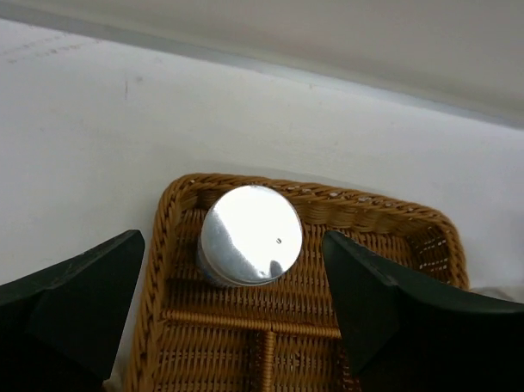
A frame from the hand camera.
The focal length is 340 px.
the brown wicker divided tray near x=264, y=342 side-to-side offset from the jaws (inches)	right 1
the brown wicker divided tray z distance from camera (inches)	11
